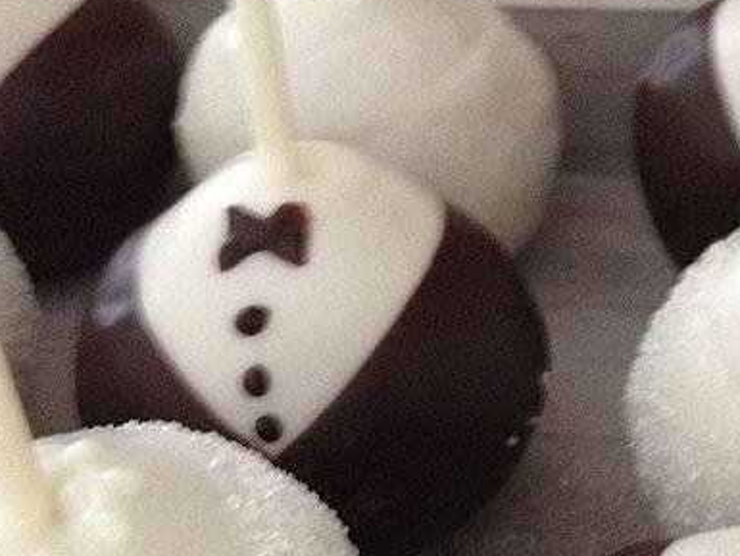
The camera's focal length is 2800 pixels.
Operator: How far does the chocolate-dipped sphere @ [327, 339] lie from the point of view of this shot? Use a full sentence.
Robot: From the viewpoint of this photo, the chocolate-dipped sphere @ [327, 339] is 0.228 metres away.
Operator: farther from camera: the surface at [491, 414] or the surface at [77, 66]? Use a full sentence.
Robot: Between the surface at [491, 414] and the surface at [77, 66], the greater distance from the camera belongs to the surface at [77, 66].
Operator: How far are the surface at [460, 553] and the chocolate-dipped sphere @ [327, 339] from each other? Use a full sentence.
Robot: The Euclidean distance from the surface at [460, 553] to the chocolate-dipped sphere @ [327, 339] measures 0.031 metres.
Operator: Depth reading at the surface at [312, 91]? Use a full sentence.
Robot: From the lens, the surface at [312, 91] is about 0.263 metres away.
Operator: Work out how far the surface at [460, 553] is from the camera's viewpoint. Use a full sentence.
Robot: The distance from the camera to the surface at [460, 553] comes out to 0.251 metres.
